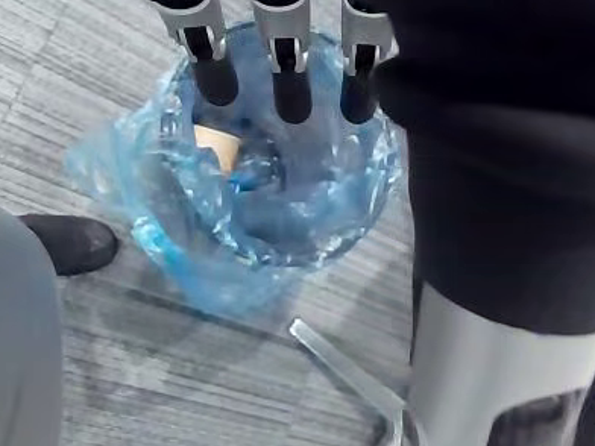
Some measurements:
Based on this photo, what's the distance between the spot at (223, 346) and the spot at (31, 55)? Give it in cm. 41.5 cm
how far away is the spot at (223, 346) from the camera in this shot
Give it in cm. 65.1 cm
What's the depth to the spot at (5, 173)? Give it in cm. 56.2 cm
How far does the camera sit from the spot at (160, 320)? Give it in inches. 24.6 in
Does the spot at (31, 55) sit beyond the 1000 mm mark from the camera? No
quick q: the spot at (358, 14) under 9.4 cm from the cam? No
